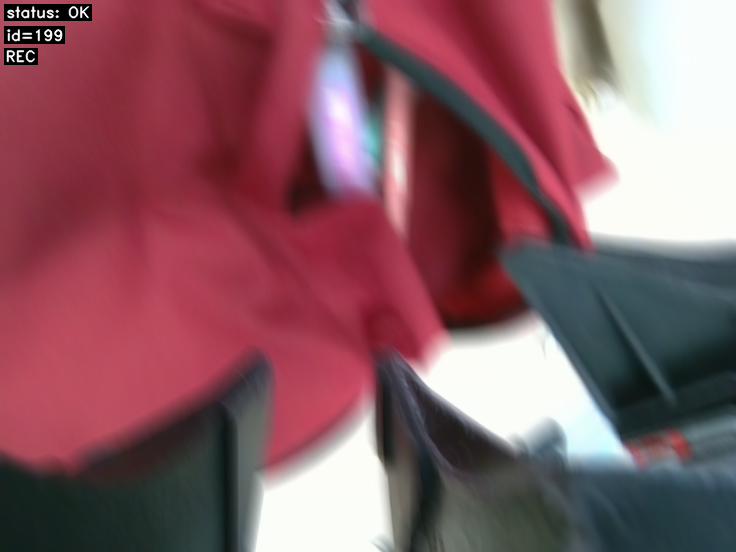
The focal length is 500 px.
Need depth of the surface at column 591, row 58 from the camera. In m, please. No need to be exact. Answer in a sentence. From where the picture was taken, the surface at column 591, row 58 is about 0.53 m away.
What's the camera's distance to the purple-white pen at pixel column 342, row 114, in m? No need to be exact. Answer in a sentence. The depth at the purple-white pen at pixel column 342, row 114 is 0.20 m.
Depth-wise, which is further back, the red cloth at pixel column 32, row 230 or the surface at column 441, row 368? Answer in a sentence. Of the red cloth at pixel column 32, row 230 and the surface at column 441, row 368, the one sitting further away is the surface at column 441, row 368.
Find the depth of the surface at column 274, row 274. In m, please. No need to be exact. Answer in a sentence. The surface at column 274, row 274 sits 0.25 m from the camera.
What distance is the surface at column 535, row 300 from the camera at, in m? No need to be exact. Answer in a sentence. From the lens, the surface at column 535, row 300 is about 0.19 m away.
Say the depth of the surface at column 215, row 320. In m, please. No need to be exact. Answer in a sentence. Measured from the camera, the surface at column 215, row 320 is 0.24 m away.
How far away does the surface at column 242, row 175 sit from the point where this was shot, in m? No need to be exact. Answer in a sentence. From where the picture was taken, the surface at column 242, row 175 is about 0.19 m away.
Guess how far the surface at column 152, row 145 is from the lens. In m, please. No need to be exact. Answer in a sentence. In camera coordinates, the surface at column 152, row 145 has a depth of 0.19 m.
